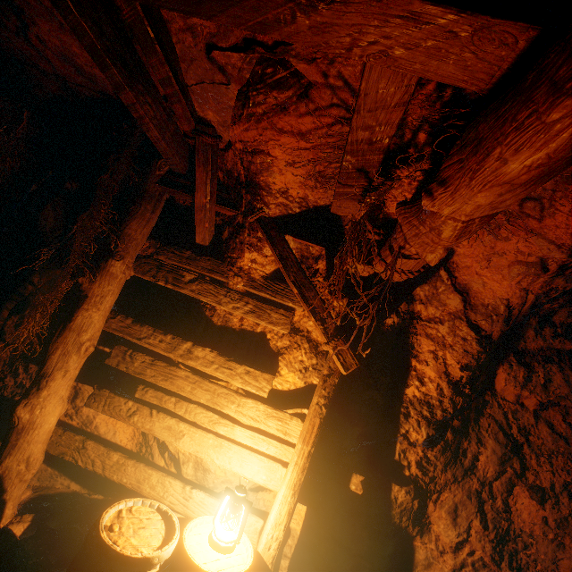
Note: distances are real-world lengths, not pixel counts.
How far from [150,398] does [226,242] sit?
191cm

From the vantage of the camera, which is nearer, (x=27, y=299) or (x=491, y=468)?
(x=491, y=468)

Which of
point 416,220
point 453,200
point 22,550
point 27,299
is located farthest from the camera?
point 27,299

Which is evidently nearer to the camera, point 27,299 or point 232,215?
point 232,215

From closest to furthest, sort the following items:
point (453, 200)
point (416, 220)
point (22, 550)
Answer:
1. point (453, 200)
2. point (416, 220)
3. point (22, 550)

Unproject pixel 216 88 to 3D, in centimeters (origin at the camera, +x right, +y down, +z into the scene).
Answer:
(-54, -155, 224)

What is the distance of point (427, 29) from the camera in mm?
1084

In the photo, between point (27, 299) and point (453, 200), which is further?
point (27, 299)

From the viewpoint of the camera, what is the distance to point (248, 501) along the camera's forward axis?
2361 mm

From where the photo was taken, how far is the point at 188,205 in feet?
11.9

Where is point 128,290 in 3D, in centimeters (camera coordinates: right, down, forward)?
(-201, 6, 365)

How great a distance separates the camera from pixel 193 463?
11.0ft

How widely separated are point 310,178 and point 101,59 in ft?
5.69

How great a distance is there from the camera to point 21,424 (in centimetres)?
274

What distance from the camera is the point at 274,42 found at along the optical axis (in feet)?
5.82

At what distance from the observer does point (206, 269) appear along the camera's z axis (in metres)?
3.33

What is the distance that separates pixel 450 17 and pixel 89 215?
10.9 feet

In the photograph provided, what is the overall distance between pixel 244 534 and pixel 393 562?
199 cm

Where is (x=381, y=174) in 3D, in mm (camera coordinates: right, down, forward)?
(802, -938, 2410)

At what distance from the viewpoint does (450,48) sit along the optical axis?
1.11 meters

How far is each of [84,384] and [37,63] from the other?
3487 mm

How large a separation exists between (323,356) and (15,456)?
3.15 m

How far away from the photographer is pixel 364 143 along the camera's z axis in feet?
6.28
